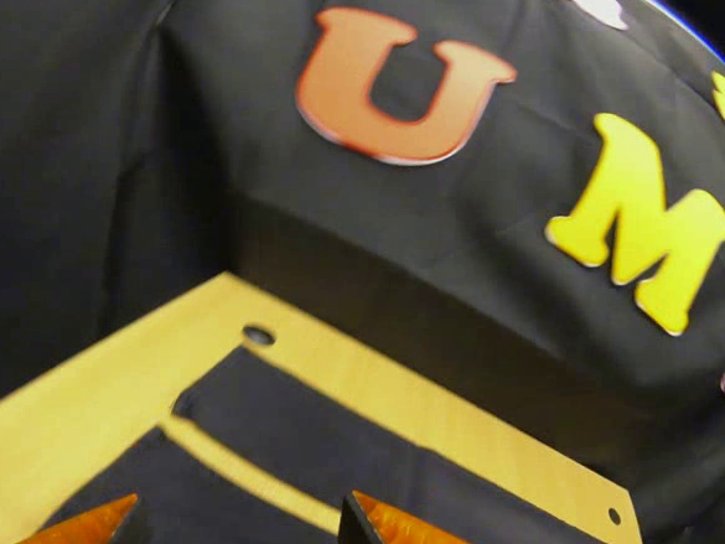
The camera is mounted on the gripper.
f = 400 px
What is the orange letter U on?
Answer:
On the black cloth backdrop
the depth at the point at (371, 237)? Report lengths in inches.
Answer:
24.6 inches.
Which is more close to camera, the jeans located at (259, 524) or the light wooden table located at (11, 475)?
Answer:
The light wooden table.
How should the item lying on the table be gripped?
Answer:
Pinch a edge of the fabric gently
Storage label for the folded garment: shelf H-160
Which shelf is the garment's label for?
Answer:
Shelf H-160
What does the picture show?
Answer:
Dark fabric lies on a light wooden table in front of a black cloth backdrop with colourful letters, with orange gripper fingers at the bottom edge.
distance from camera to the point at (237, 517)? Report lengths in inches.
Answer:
9.8 inches.
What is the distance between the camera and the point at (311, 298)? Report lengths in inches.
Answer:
26.6 inches.
